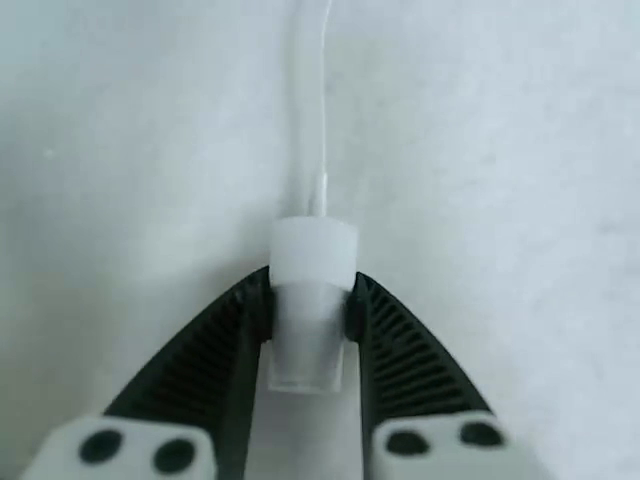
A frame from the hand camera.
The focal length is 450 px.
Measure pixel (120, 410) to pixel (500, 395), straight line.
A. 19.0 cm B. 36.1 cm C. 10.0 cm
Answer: C. 10.0 cm
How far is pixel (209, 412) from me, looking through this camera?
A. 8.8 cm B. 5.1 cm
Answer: A. 8.8 cm
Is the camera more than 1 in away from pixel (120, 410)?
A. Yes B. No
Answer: A. Yes
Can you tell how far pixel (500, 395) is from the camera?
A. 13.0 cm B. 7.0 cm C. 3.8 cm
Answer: A. 13.0 cm
